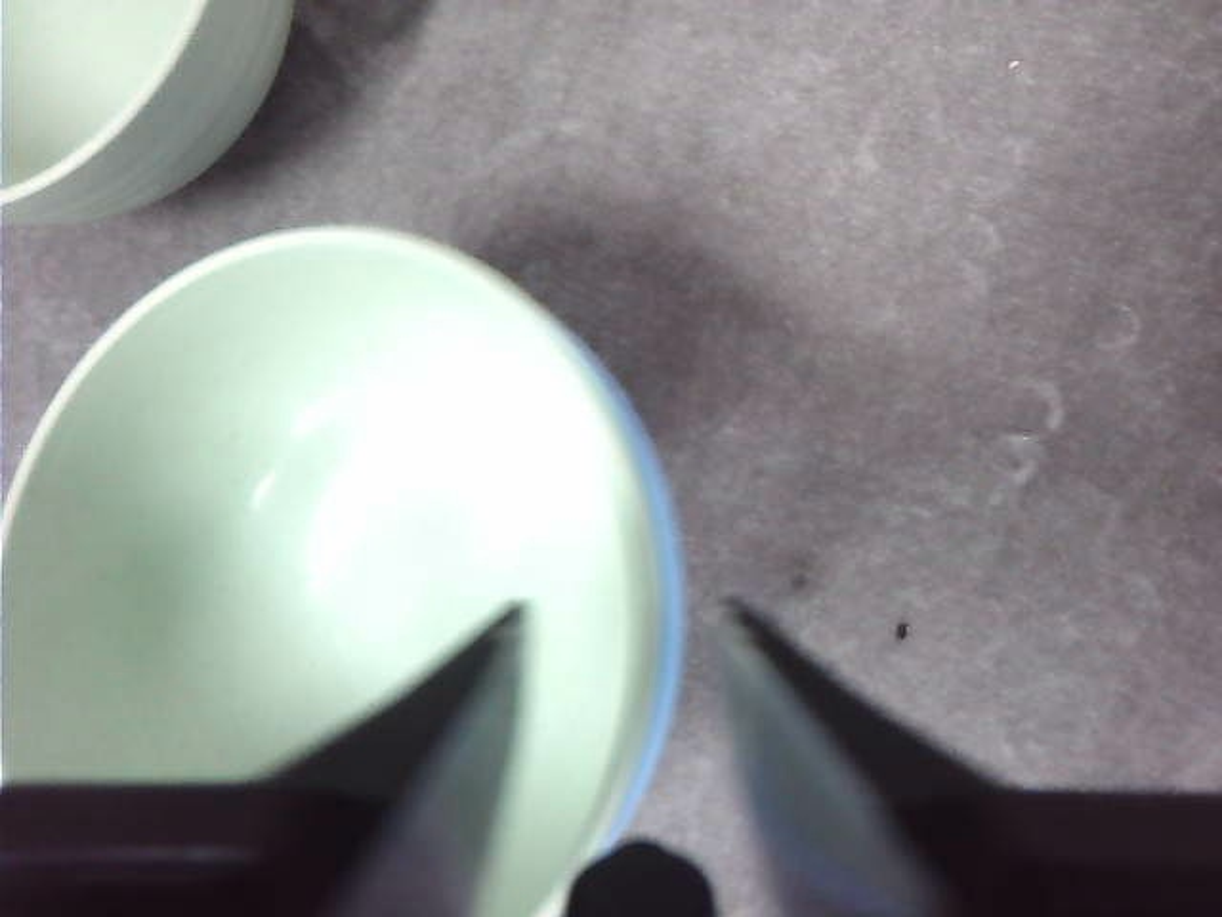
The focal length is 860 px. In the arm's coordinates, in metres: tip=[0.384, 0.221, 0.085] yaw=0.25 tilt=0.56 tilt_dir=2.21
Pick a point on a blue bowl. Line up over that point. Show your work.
Blue bowl: at (671, 556)
Going straight down, the gripper lands at: (659, 615)
Offset right in the image ≈ 0.003 m
Offset up in the image ≈ 0.011 m
Image right, in the arm's axes = (cos(yaw), sin(yaw)) = (cos(0.25), sin(0.25)) = (0.969, 0.247)
Image up, in the arm's axes = (-sin(yaw), cos(yaw)) = (-0.247, 0.969)
Move = offset right × image right + offset up × image up = 0.003 × (0.969, 0.247) + 0.011 × (-0.247, 0.969) = (0.000, 0.011) m
Target = tip + move = (0.384, 0.221) + (0.000, 0.011) = (0.384, 0.232) m
Length of the move = √(0.000² + 0.011²) = 0.011 m
Lined up to begin with (within 0.02 m)? 0.011 < 0.02, so yes
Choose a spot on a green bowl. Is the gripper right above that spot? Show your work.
Green bowl: at (323, 535)
Going straight down, the gripper lands at: (659, 615)
Offset right in the image ≈ -0.092 m
Offset up in the image ≈ 0.017 m
Image right, in the arm's axes = (cos(yaw), sin(yaw)) = (cos(0.25), sin(0.25)) = (0.969, 0.247)
Image up, in the arm's axes = (-sin(yaw), cos(yaw)) = (-0.247, 0.969)
Move = offset right × image right + offset up × image up = -0.092 × (0.969, 0.247) + 0.017 × (-0.247, 0.969) = (-0.093, -0.006) m
Target = tip + move = (0.384, 0.221) + (-0.093, -0.006) = (0.291, 0.215) m
Length of the move = √((-0.093)² + (-0.006)²) = 0.093 m
Lined up (within 0.02 m)? 0.093 ≥ 0.02, so no
